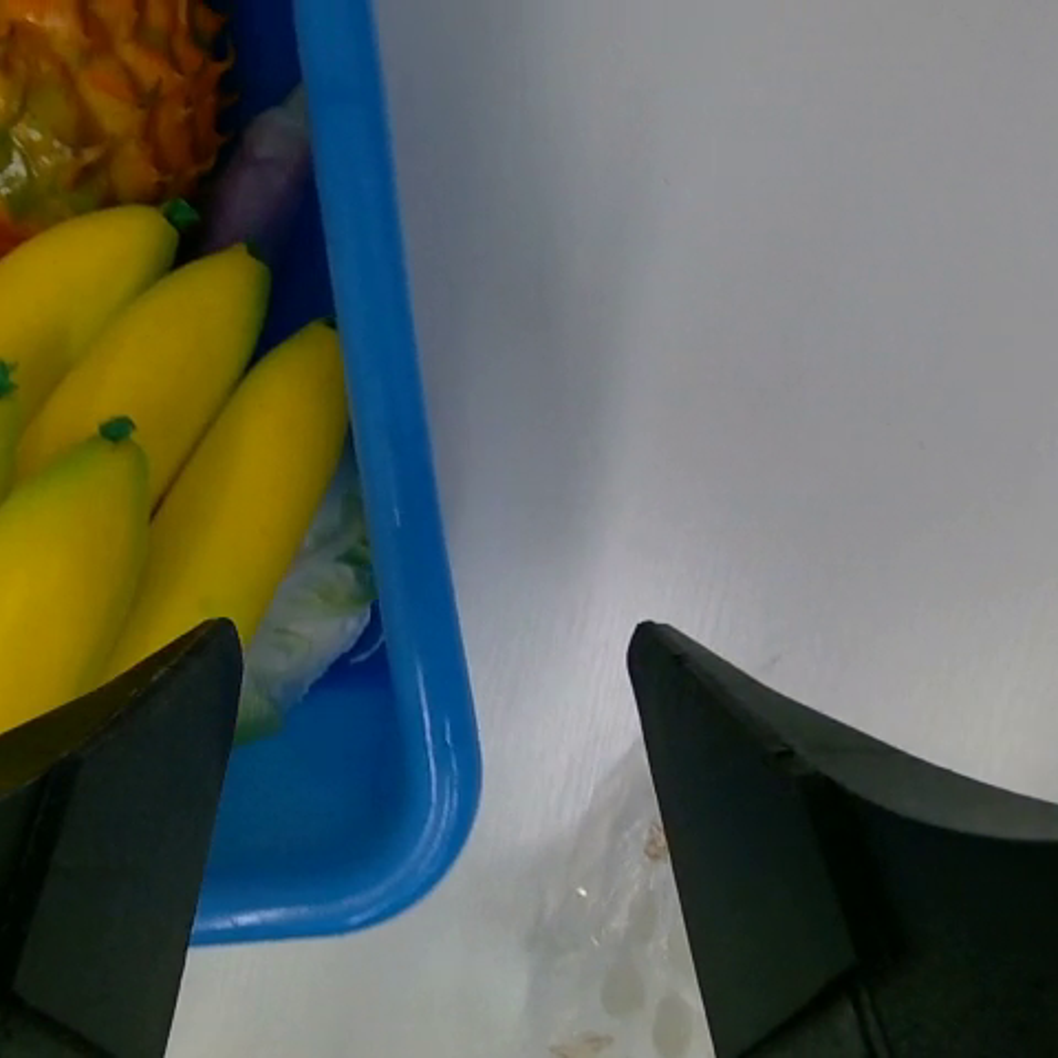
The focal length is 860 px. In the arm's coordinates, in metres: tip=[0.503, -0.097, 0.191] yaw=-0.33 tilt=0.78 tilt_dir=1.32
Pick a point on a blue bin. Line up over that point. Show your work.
Blue bin: pixel (395, 508)
Going straight down, the gripper lands at: (462, 600)
Offset right in the image: about -0.015 m
Offset up in the image: about 0.021 m
Image right, in the arm's axes = (cos(yaw), sin(yaw)) = (cos(-0.33), sin(-0.33)) = (0.946, -0.324)
Image up, in the arm's axes = (-sin(yaw), cos(yaw)) = (0.324, 0.946)
Move = offset right * image right + offset up * image up = -0.015 * (0.946, -0.324) + 0.021 * (0.324, 0.946) = (-0.007, 0.025) m
New position = tip + move = (0.503, -0.097) + (-0.007, 0.025) = (0.496, -0.072) m
Distance to move = sqrt((-0.007)^2 + 0.025^2) = 0.026 m
Lined up before the move (within 0.02 m)? 0.026 >= 0.02, so no
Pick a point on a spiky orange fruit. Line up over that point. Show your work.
Spiky orange fruit: pixel (9, 100)
Going straight down, the gripper lands at: (462, 600)
Offset right in the image: about -0.111 m
Offset up in the image: about 0.117 m
Image right, in the arm's axes = (cos(yaw), sin(yaw)) = (cos(-0.33), sin(-0.33)) = (0.946, -0.324)
Image up, in the arm's axes = (-sin(yaw), cos(yaw)) = (0.324, 0.946)
Move = offset right * image right + offset up * image up = -0.111 * (0.946, -0.324) + 0.117 * (0.324, 0.946) = (-0.067, 0.147) m
New position = tip + move = (0.503, -0.097) + (-0.067, 0.147) = (0.436, 0.050) m
Distance to move = sqrt((-0.067)^2 + 0.147^2) = 0.162 m
Lined up before the move (within 0.02 m)? 0.162 >= 0.02, so no
